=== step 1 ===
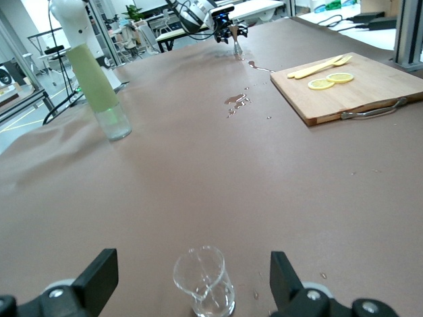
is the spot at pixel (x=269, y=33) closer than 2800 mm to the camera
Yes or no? Yes
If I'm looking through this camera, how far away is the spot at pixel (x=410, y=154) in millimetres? ~360 mm
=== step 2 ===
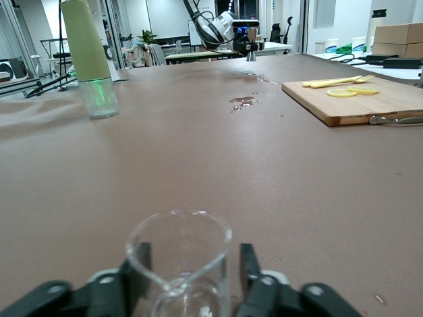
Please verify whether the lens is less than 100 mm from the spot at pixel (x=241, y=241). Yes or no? No
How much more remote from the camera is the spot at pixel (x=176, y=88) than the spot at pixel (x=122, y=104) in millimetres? ~158 mm
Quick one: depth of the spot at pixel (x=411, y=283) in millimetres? ~153 mm
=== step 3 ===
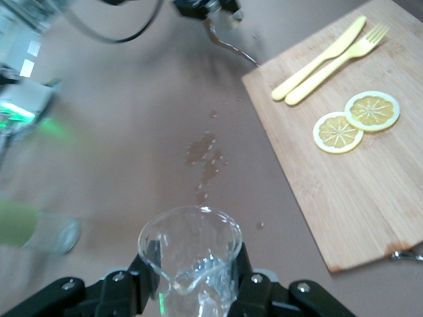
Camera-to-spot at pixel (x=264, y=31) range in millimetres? ~496 mm
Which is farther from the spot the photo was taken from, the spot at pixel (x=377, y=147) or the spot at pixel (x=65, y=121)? The spot at pixel (x=65, y=121)
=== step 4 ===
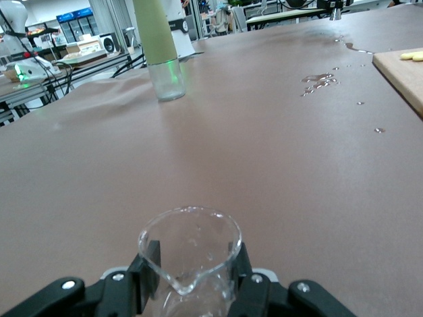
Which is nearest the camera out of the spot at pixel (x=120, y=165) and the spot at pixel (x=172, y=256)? The spot at pixel (x=172, y=256)
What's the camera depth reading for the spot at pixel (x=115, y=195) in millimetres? ~301 mm
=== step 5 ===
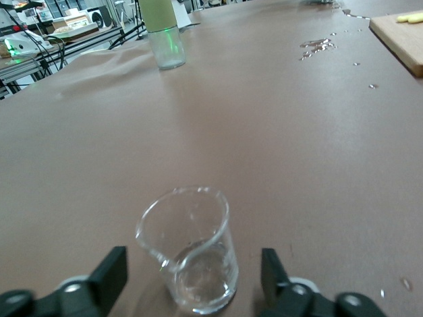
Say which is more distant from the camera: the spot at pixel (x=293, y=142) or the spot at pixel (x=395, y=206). The spot at pixel (x=293, y=142)
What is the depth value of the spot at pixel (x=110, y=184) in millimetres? ~273 mm
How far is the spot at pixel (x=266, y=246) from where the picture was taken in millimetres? ~176 mm
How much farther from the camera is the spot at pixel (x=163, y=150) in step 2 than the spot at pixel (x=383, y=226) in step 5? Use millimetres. 211 mm
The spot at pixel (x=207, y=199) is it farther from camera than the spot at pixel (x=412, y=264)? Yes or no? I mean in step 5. Yes
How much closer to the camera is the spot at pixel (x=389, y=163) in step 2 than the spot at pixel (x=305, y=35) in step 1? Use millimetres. 809 mm
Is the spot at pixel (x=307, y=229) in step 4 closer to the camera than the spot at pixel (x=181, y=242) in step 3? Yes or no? No
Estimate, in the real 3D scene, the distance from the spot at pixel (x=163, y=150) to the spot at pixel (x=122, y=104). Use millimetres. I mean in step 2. ~379 mm
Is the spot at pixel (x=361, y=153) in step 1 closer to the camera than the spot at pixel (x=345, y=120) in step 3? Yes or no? No
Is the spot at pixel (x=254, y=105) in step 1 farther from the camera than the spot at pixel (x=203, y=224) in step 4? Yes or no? Yes
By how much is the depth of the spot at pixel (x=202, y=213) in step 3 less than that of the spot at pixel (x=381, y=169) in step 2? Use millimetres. 99 mm
